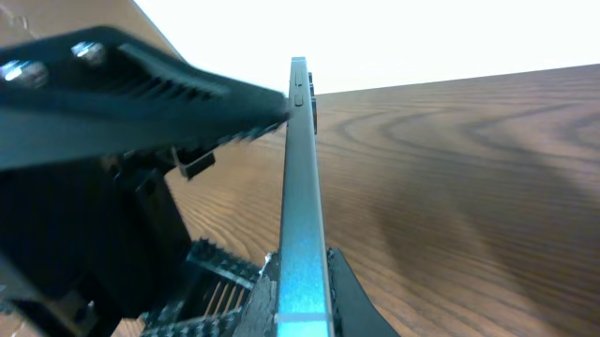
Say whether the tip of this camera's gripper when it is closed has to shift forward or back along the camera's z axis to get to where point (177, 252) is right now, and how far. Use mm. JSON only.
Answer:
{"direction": "forward", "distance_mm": 61}

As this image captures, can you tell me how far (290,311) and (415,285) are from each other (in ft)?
0.806

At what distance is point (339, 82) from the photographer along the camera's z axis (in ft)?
1.833

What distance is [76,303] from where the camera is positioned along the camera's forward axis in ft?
0.380

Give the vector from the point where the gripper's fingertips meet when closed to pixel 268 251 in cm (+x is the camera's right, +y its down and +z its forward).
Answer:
(-3.7, 7.5, 30.2)

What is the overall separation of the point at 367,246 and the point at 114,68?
0.289m

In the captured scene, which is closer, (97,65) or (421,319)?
(97,65)

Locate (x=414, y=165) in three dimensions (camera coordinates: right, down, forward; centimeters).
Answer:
(14.0, -0.2, 36.1)

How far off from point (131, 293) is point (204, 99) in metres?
0.108

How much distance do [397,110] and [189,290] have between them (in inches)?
15.28

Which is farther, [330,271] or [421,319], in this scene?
[421,319]

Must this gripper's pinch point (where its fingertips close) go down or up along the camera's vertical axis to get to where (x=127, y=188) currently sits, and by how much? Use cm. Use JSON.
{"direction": "up", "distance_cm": 2.6}

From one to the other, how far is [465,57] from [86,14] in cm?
73.9

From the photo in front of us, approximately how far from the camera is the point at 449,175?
32.7 cm

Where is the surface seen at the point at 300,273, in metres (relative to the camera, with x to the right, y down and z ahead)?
(0.001, 0.024, 0.068)

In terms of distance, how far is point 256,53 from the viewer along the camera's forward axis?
629 millimetres

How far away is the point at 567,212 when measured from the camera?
244 mm

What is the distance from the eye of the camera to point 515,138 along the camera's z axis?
1.030ft

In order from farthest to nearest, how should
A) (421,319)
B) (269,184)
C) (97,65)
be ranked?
(269,184) → (421,319) → (97,65)

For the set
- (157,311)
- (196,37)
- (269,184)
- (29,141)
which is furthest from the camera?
(196,37)

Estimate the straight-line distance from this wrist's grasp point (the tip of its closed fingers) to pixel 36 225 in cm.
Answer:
8.4

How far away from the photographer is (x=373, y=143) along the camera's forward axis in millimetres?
427

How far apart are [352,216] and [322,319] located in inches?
12.07

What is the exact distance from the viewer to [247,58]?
65.7 centimetres

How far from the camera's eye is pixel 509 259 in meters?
0.244

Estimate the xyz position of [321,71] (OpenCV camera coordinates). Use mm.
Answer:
(44, -178, 564)

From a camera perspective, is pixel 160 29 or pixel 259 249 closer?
pixel 259 249
